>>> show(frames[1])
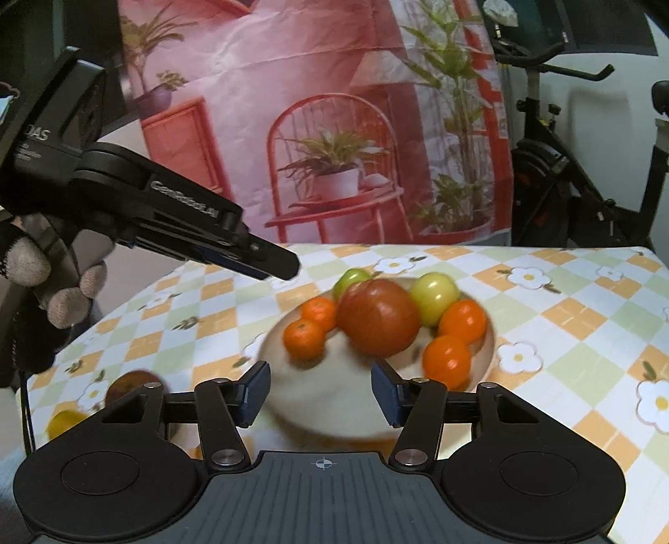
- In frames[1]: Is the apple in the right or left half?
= right
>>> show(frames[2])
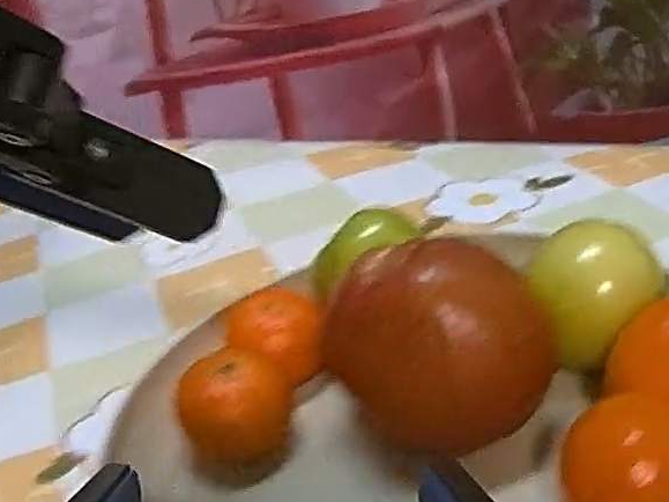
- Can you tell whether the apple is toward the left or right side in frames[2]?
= right
